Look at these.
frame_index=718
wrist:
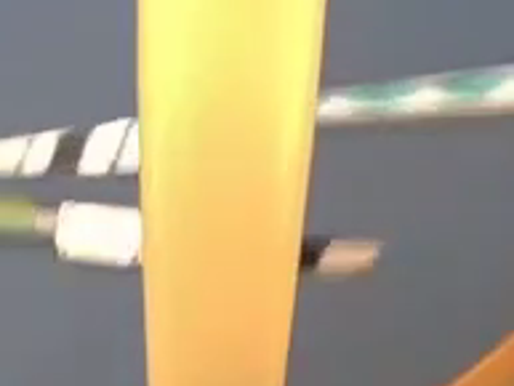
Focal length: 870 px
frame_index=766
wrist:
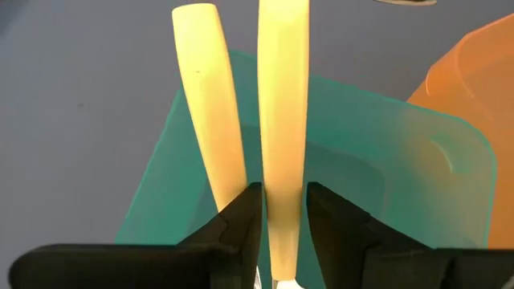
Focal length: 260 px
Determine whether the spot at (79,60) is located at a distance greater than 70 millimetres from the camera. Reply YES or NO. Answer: YES
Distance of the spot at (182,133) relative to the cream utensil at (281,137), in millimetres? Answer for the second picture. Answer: 98 millimetres
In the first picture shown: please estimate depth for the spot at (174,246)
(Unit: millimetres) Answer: 83 millimetres
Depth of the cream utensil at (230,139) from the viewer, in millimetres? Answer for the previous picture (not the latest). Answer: 81 millimetres
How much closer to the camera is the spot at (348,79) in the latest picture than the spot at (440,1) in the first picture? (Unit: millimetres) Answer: 205 millimetres
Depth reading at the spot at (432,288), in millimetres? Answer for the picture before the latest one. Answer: 306 millimetres
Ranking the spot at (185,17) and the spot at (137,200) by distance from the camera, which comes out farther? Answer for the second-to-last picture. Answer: the spot at (137,200)
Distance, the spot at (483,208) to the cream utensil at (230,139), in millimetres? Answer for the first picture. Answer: 259 millimetres
